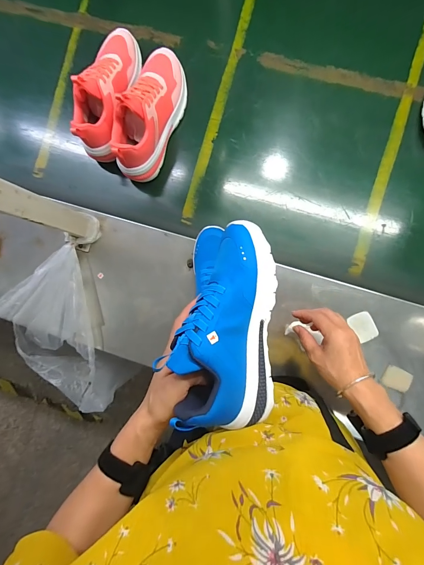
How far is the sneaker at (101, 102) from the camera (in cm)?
57.4
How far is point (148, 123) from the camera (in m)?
0.517
